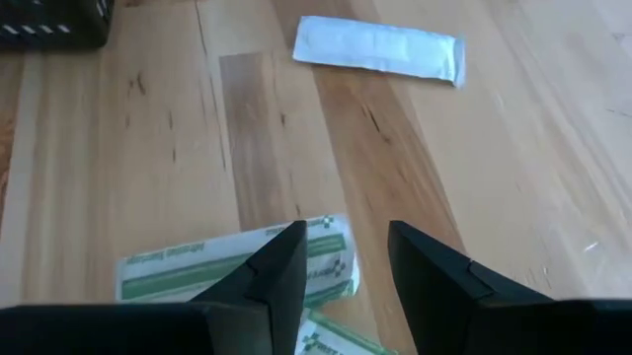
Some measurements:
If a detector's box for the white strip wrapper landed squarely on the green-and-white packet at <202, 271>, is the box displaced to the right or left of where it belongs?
left
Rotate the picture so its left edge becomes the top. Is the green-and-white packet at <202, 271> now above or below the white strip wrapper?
above
